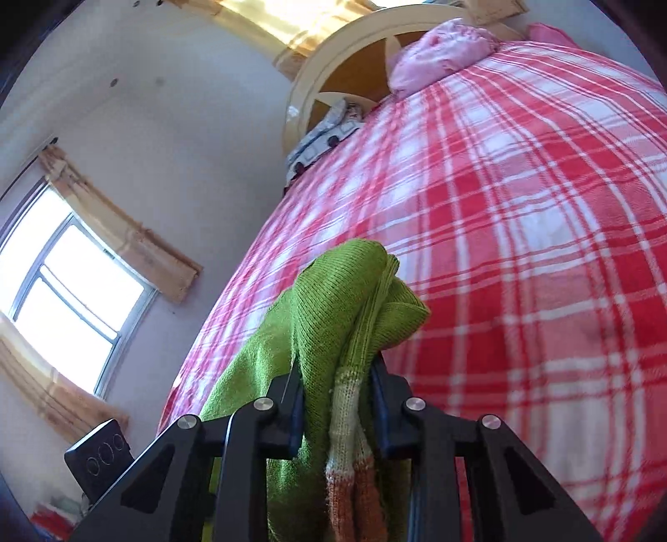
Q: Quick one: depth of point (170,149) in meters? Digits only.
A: 1.64
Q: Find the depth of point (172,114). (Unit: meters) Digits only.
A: 1.57
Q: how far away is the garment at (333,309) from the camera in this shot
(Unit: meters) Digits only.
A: 0.11
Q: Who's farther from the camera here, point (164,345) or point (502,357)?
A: point (164,345)
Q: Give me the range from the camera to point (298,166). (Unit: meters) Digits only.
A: 1.42
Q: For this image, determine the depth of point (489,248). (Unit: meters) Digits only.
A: 0.18
